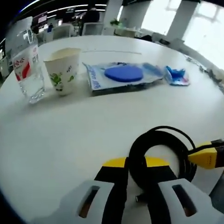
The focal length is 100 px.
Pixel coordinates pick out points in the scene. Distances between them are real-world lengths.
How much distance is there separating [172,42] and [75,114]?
7.820 ft

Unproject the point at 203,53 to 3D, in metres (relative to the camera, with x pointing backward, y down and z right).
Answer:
(-1.195, -1.402, 1.949)

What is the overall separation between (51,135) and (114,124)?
4.14 inches

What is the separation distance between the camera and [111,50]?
0.40 meters

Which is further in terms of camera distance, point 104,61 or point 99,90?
point 104,61

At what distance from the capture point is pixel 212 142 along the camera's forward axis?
0.292 feet

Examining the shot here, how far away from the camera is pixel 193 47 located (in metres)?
1.39

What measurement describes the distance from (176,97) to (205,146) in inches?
6.41

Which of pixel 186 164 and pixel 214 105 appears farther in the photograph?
pixel 214 105

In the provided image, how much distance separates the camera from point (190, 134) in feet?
0.49

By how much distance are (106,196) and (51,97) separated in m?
0.20

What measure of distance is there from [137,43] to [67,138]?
0.78m

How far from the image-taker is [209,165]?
0.223 feet

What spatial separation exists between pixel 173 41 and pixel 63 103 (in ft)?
7.86

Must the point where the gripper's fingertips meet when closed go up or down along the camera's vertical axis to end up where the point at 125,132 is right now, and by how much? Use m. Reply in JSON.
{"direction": "up", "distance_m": 0.023}

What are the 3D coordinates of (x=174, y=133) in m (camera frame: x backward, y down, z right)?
(-0.151, 0.039, 0.112)

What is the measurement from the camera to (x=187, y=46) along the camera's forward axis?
4.906 feet

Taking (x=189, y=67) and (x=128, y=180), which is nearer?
(x=128, y=180)

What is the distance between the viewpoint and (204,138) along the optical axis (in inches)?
5.64

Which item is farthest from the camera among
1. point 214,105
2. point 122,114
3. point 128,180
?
point 214,105

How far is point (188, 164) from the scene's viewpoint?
0.337 ft

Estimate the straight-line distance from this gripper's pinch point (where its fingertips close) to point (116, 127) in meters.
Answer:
0.05

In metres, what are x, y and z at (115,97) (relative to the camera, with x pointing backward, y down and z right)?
(-0.195, -0.029, 0.008)

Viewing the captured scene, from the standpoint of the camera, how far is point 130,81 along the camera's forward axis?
22.2cm

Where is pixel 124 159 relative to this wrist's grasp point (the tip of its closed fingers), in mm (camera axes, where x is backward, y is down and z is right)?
(21, -2, -11)

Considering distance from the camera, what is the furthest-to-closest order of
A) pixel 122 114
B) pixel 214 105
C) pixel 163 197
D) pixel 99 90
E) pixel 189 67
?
pixel 189 67 → pixel 214 105 → pixel 99 90 → pixel 122 114 → pixel 163 197

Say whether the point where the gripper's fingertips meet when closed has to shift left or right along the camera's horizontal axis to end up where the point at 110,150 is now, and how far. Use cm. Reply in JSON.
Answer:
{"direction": "left", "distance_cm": 2.6}
